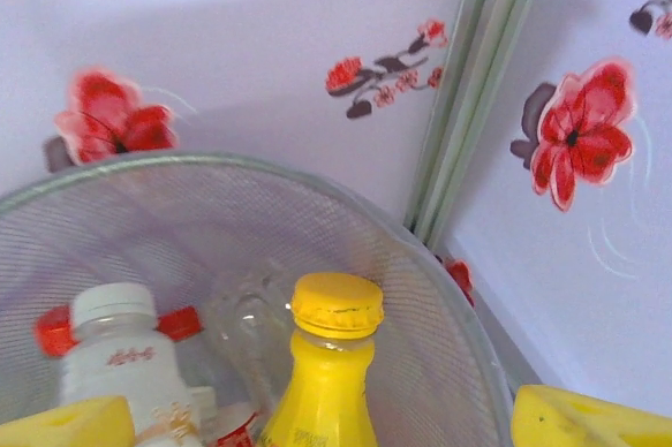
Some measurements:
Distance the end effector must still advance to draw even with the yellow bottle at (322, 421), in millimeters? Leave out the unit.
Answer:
79
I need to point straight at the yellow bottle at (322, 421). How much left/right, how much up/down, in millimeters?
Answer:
right by 2, down by 88
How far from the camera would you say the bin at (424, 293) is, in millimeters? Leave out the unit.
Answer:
188
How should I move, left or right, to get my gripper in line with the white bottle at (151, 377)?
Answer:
left
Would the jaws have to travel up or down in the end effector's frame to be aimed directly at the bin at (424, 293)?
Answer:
down
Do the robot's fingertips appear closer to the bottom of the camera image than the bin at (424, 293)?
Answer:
yes
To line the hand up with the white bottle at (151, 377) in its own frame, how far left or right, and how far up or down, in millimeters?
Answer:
left by 75, down by 71
